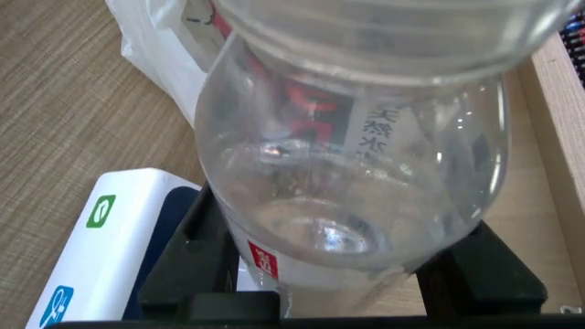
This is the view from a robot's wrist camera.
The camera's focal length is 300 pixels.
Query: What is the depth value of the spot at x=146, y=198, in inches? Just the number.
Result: 6.4
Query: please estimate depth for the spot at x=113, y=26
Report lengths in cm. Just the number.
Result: 20.5
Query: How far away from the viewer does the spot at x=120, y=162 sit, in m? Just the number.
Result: 0.198
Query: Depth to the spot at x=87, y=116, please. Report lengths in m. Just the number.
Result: 0.182
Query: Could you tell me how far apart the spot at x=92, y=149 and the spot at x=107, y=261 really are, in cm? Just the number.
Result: 7.5
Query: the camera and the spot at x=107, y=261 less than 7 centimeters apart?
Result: No.
